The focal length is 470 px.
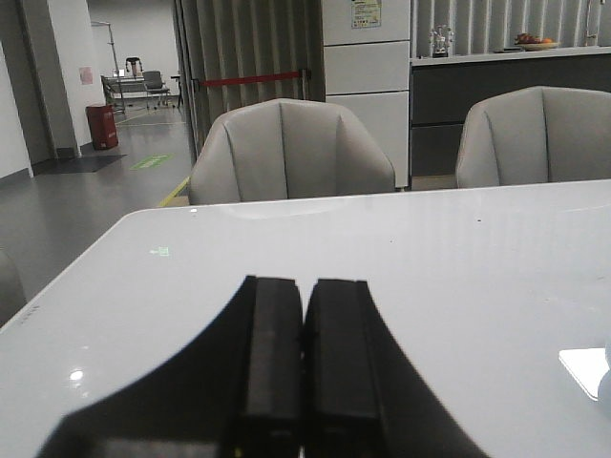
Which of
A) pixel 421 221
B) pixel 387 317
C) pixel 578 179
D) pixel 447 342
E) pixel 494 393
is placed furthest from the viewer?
pixel 578 179

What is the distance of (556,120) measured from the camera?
1100mm

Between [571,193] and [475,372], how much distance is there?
0.59 metres

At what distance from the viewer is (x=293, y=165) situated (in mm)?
1214

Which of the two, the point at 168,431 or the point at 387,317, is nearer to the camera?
the point at 168,431

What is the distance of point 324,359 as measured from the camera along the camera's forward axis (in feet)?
0.28

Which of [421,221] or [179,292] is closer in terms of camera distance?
[179,292]

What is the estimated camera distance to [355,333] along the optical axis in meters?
0.09

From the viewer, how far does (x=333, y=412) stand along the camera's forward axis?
0.241 ft

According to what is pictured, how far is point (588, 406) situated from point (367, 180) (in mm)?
806

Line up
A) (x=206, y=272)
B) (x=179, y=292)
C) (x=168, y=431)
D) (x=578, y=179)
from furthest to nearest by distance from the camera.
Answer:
1. (x=578, y=179)
2. (x=206, y=272)
3. (x=179, y=292)
4. (x=168, y=431)

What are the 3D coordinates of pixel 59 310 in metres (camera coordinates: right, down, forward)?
(-0.290, 0.121, 0.555)

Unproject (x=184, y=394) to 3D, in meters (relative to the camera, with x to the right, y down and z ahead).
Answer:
(-0.018, 0.028, 0.072)

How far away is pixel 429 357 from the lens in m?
0.43

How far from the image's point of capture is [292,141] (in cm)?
121.1

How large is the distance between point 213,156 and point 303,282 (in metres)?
0.63

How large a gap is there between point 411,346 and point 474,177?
0.67 m

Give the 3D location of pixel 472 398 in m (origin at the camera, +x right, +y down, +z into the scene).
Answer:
(0.132, 0.151, 0.375)

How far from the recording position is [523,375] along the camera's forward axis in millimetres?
397

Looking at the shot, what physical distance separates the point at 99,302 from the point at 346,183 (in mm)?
716

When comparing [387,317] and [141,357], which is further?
[387,317]

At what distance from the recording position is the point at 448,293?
537mm

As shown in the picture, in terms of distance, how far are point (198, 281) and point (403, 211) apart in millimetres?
385
